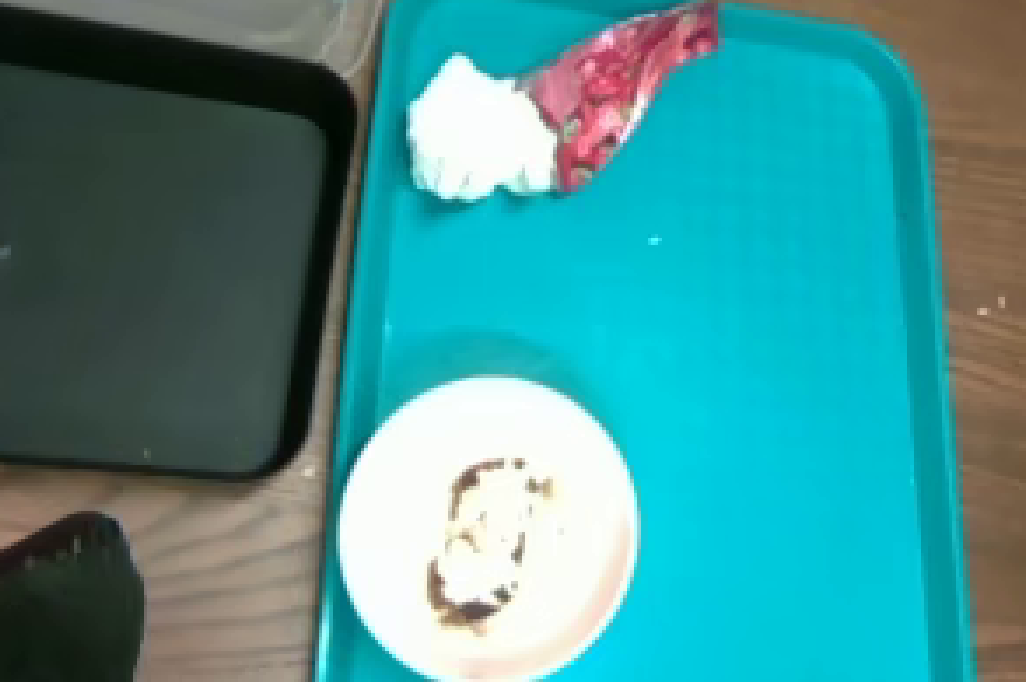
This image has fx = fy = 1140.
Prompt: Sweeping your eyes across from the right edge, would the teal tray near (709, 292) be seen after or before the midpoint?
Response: before

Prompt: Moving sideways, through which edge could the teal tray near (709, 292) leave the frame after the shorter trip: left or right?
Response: right

